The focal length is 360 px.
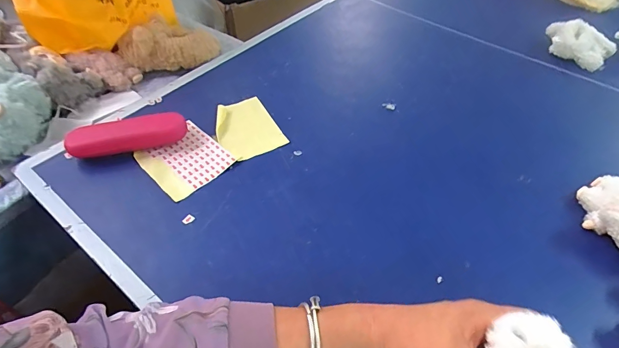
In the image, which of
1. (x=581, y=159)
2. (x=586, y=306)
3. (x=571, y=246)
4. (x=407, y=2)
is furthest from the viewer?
(x=407, y=2)

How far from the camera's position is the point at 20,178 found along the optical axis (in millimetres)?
465

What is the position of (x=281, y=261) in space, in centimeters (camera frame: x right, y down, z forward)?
(-3.2, 10.0, 41.0)

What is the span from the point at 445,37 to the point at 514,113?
0.764 ft

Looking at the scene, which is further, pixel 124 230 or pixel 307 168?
pixel 307 168

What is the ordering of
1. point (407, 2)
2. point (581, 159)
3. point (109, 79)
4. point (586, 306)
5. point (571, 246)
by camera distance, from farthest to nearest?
point (407, 2), point (109, 79), point (581, 159), point (571, 246), point (586, 306)

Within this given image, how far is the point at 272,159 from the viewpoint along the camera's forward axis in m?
0.511

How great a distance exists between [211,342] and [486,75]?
1.984ft

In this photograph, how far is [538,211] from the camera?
46.0cm

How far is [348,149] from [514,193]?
0.763 ft

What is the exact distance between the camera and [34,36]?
62.1 centimetres

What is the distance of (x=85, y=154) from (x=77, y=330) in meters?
0.275

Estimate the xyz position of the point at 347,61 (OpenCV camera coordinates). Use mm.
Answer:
(72, -216, 690)

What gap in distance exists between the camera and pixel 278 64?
0.657m

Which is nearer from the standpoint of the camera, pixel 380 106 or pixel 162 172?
pixel 162 172

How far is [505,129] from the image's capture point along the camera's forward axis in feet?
1.809

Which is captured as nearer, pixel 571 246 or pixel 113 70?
pixel 571 246

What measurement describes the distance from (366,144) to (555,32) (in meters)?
0.492

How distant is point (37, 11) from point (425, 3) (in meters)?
0.786

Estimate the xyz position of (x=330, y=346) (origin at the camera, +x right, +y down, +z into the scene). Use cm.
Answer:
(1.8, 14.3, 29.8)

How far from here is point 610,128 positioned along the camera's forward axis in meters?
0.551

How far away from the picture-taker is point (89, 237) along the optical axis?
417 mm

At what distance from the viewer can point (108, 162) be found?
0.486 meters
